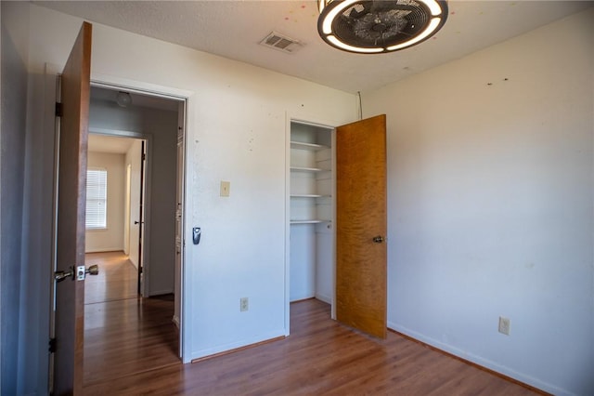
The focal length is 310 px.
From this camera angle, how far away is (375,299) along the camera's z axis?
2771mm

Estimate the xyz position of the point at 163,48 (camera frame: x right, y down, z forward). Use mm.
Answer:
(-1006, -1125, 2312)

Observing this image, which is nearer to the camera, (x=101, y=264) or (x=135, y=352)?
(x=135, y=352)

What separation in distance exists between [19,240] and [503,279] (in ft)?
10.5

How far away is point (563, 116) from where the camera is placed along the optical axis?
1972mm

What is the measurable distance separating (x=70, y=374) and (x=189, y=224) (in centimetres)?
117

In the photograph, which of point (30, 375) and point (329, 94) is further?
point (329, 94)

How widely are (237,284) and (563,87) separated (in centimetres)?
274

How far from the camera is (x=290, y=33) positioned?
2172mm

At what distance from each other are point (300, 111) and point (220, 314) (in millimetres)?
1989

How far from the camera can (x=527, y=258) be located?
83.4 inches

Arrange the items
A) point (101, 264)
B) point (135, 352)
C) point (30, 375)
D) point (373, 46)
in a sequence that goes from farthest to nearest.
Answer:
point (101, 264)
point (135, 352)
point (30, 375)
point (373, 46)

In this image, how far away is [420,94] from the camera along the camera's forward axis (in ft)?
9.25

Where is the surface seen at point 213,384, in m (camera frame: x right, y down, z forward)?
(-0.56, 1.26, 2.07)

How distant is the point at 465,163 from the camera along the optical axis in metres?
2.48

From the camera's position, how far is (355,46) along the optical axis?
1514 millimetres

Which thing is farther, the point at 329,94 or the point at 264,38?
the point at 329,94

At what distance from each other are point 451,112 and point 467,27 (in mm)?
682

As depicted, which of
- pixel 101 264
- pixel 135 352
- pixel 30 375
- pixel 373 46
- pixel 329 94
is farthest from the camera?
pixel 101 264

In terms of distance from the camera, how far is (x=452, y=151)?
257 centimetres

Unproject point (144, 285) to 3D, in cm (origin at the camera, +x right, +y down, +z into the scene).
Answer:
(-203, 116, 407)

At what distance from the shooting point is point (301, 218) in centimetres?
391

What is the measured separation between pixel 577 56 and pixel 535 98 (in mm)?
300
